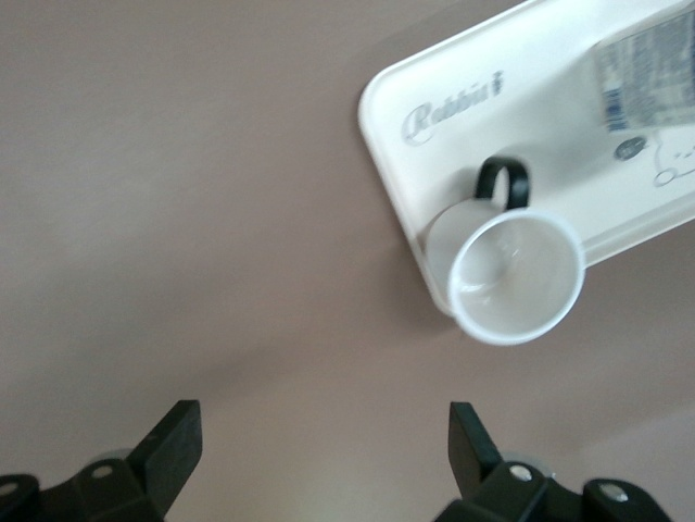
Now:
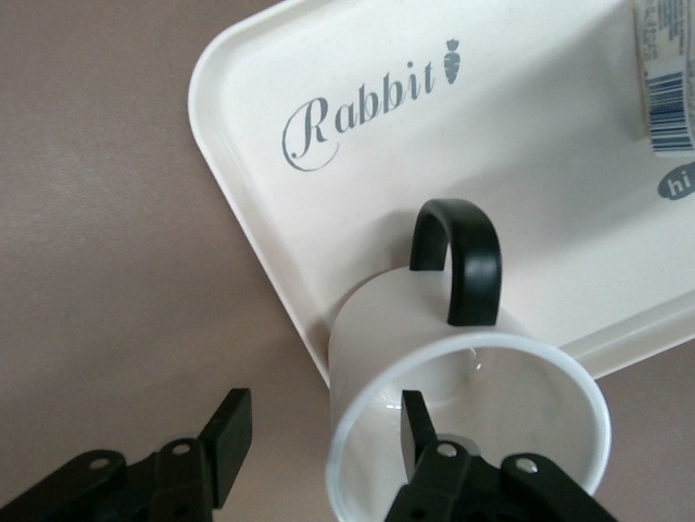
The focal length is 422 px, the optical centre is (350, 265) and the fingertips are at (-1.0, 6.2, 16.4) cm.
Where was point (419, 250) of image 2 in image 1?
[480, 187]
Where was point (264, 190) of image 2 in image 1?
[392, 157]
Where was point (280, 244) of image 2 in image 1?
[400, 186]
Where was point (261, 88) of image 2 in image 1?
[394, 100]
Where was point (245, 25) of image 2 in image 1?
[392, 68]
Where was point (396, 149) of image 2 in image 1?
[466, 132]
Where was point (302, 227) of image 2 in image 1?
[412, 177]
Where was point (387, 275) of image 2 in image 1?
[460, 204]
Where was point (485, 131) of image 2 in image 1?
[516, 120]
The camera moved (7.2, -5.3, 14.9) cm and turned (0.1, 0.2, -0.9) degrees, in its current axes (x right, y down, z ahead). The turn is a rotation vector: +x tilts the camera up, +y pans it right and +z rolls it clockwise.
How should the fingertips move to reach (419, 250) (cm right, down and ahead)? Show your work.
Match in image 1: (480, 187)
Lens distortion: small
Without the rotation = (480, 187) rotated by (-0.1, -0.2, 0.9) degrees = (480, 190)
Parallax in x = 480 - 419 = 61 px
Pixels from centre = 480 - 350 = 130 px
Depth = (focal length · move right - pixels from centre · move ahead) / parallax = (422 · 7.2 - 130 · 14.9) / 61 = (3038.4 - 1937) / 61 = 1101.4 / 61 = 18.1 cm
Right of the camera = (x - centre x) · depth / focal length = (419 - 350) · 18.1 / 422 = 3.0 cm
Down from the camera = (y - centre y) · depth / focal length = (250 - 265) · 18.1 / 422 = -0.6 cm
From the fingertips = (right, down, depth) - fingertips = (3.0, -0.6, 18.1) - (-1.0, 6.2, 16.4) = (4.0, -6.8, 1.7) cm
Would closing now pinch that exact spot? no
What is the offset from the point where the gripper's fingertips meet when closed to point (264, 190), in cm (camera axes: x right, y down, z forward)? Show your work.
Match in image 1: (392, 157)
Lens distortion: small
Without the rotation = (392, 157) rotated by (-0.1, -0.2, 0.9) degrees = (392, 158)
Parallax in x = 392 - 264 = 128 px
Pixels from centre = 392 - 350 = 42 px
Depth = (focal length · move right - pixels from centre · move ahead) / parallax = (422 · 7.2 - 42 · 14.9) / 128 = (3038.4 - 625.8) / 128 = 2412.6 / 128 = 18.8 cm
Right of the camera = (x - centre x) · depth / focal length = (264 - 350) · 18.8 / 422 = -3.8 cm
Down from the camera = (y - centre y) · depth / focal length = (190 - 265) · 18.8 / 422 = -3.3 cm
From the fingertips = (right, down, depth) - fingertips = (-3.8, -3.3, 18.8) - (-1.0, 6.2, 16.4) = (-2.8, -9.5, 2.4) cm
Would closing now pinch that exact spot? no
